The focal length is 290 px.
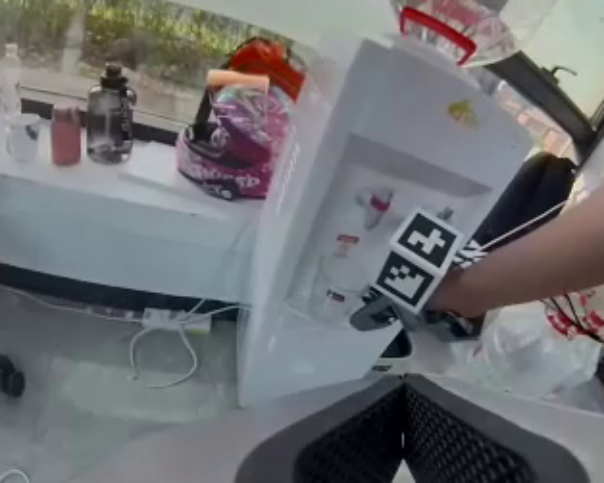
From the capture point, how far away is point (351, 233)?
1.417 ft

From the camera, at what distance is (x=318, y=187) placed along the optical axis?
0.34 meters

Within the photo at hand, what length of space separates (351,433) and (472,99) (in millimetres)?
347

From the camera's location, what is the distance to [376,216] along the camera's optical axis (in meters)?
0.37

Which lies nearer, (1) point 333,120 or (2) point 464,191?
(1) point 333,120

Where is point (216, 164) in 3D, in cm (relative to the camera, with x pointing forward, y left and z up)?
(68.4, 20.1, 17.3)

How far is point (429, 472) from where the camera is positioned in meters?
0.08

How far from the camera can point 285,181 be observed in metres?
0.47

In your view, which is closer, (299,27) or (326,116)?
(326,116)

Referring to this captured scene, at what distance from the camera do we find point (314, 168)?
0.33 meters

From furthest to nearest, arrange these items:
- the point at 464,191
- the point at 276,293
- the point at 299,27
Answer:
the point at 299,27 → the point at 276,293 → the point at 464,191

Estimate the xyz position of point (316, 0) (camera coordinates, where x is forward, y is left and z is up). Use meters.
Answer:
(0.680, 0.006, 0.661)

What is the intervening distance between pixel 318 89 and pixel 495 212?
3.131ft

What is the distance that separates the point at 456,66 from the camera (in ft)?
1.02

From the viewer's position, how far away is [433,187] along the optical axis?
1.230 feet

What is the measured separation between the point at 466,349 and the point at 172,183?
1061 millimetres

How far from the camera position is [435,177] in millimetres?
359

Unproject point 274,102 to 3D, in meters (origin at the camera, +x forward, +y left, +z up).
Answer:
(0.649, 0.076, 0.313)

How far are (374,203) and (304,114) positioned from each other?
0.18 metres

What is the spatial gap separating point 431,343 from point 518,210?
63.2 centimetres

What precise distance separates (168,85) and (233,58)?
309mm

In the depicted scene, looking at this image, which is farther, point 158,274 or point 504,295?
point 158,274

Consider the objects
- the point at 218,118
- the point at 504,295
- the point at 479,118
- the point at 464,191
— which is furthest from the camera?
the point at 218,118
